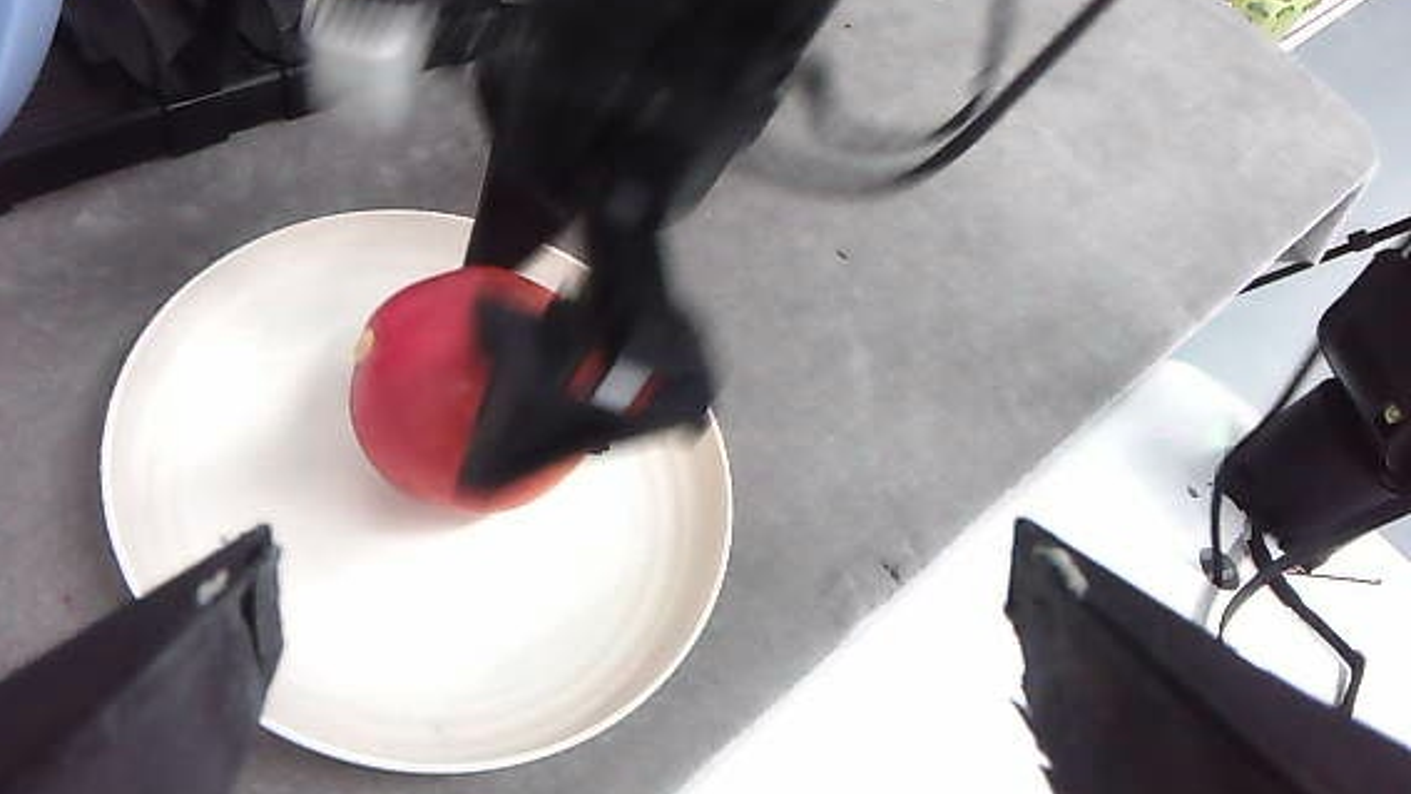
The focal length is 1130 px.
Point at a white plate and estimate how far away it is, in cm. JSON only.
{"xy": [451, 640], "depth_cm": 35.4}
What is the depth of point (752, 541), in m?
0.423
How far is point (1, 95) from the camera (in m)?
0.319
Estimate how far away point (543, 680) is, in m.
0.353
